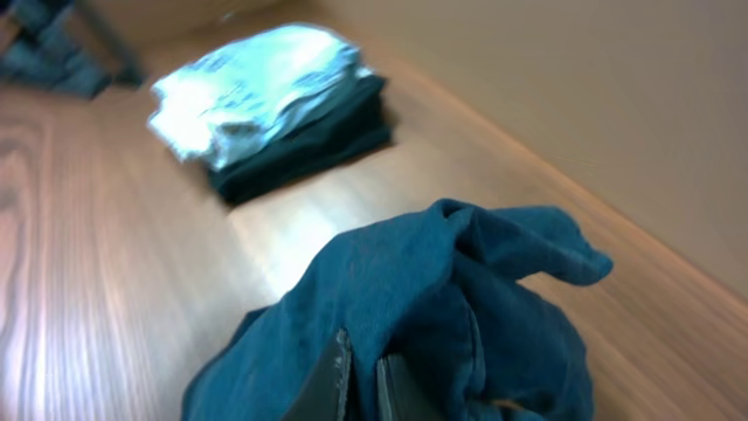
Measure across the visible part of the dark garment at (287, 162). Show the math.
Physical span ~ 24.0 cm
Endpoints: (225, 201), (381, 106)
Apparent span = sqrt((381 - 225)**2 + (201 - 106)**2) = 183 px
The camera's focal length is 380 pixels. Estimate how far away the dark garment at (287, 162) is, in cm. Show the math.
Depth = focal length * physical span / apparent span = 380 * 24.0 / 183 = 49.8 cm
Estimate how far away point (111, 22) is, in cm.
71.9
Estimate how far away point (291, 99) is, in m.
0.489
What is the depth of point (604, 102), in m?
0.384
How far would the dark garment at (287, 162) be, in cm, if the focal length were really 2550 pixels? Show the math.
Depth = focal length * physical span / apparent span = 2550 * 24.0 / 183 = 334.4 cm
